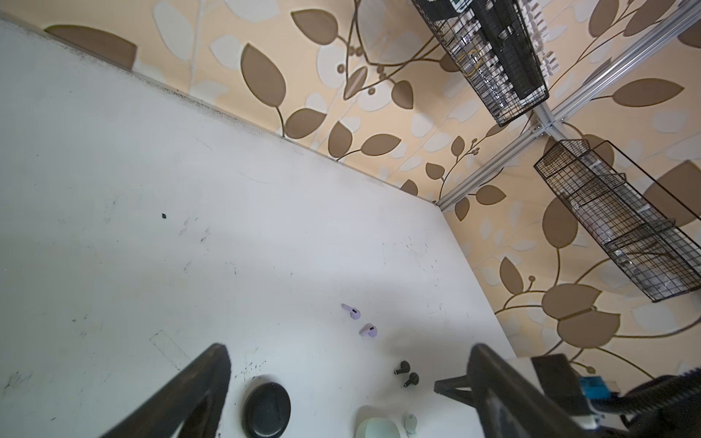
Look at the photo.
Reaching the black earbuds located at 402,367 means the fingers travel nine centimetres right, thirty centimetres down and nineteen centimetres forward.
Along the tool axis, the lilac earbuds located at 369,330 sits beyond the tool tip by twenty-one centimetres.
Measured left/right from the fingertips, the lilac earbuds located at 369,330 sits three centimetres right.
